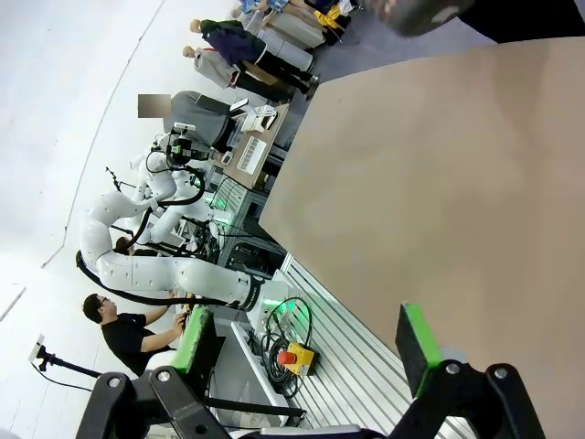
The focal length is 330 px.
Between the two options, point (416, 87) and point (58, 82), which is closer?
point (416, 87)

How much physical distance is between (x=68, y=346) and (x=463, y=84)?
3.15 m

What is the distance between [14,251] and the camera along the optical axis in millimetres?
2943

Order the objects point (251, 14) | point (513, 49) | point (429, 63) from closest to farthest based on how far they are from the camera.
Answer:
point (513, 49) → point (429, 63) → point (251, 14)

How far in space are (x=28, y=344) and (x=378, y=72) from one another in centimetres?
301.1

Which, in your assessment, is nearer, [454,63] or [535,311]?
[535,311]

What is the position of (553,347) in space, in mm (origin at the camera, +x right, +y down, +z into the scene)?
(302, 142, 278)

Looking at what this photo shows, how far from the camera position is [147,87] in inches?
131.33

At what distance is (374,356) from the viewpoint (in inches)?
27.94

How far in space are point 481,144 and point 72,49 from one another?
416.2 cm

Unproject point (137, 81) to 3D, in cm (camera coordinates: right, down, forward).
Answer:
(-180.5, -166.0, 326.9)

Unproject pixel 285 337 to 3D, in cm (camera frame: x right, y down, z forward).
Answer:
(-2.7, 37.3, 106.0)

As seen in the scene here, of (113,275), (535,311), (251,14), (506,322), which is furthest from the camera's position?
(251,14)

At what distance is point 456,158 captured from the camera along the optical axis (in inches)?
20.32

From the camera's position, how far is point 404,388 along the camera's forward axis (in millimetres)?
601

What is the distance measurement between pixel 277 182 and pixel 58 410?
7.134 feet

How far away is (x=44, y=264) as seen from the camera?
2.99 m

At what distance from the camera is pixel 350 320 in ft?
2.72

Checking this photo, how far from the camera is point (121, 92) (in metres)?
3.23

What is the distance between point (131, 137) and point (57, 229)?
57.29 inches

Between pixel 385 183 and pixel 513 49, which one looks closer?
pixel 513 49

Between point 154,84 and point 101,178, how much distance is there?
1.26 m

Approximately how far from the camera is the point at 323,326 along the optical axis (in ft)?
3.03
